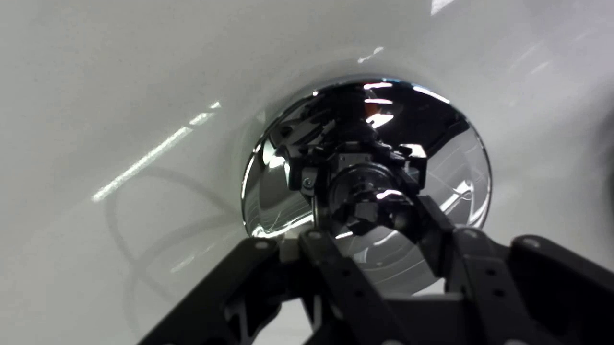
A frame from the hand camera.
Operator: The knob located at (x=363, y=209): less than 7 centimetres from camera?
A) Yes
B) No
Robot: B)
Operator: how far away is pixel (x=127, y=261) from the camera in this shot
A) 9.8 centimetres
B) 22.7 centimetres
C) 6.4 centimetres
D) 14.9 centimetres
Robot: B)
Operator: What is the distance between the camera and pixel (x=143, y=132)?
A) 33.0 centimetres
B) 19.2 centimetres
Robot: B)
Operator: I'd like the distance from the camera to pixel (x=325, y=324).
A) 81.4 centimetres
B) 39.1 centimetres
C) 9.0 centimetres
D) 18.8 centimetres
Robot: C)
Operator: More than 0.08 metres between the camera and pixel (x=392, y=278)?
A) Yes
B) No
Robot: A)
